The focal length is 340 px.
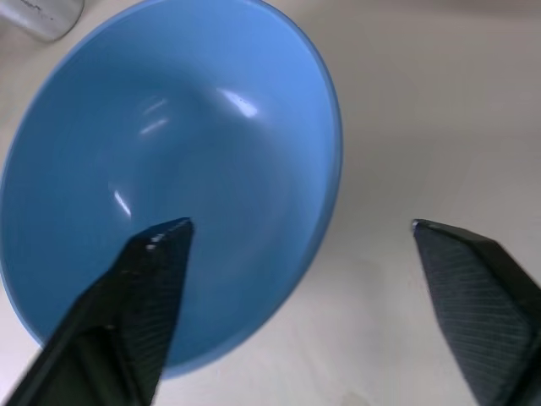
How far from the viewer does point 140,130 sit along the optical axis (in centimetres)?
16.6

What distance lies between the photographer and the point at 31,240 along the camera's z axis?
139 mm

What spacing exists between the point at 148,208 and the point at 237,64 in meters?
0.080

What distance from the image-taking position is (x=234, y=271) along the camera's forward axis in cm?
13.6

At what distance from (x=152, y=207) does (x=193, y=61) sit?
7.1cm

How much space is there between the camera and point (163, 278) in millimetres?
75

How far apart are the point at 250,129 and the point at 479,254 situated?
0.107 metres

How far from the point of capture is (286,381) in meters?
0.133

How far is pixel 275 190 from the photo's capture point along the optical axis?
0.142 metres

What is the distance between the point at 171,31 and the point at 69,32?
0.147 m

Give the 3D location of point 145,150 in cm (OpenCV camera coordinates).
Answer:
(-6.2, -2.8, 16.8)

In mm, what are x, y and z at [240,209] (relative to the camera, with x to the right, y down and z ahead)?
(-13, 2, 147)

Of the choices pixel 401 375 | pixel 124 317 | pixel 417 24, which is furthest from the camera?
pixel 417 24

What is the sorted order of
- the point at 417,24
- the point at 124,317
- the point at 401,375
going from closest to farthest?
the point at 124,317 → the point at 401,375 → the point at 417,24

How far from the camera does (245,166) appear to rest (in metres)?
0.151

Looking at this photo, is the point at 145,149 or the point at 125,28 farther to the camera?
the point at 145,149

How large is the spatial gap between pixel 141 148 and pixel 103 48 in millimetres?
47

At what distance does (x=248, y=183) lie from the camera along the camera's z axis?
0.487 feet

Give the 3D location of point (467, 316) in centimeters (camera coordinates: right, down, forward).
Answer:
(4.4, 2.5, 7.3)

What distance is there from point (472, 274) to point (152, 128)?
0.150 m

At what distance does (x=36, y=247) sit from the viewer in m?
0.139

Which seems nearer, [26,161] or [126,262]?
[126,262]
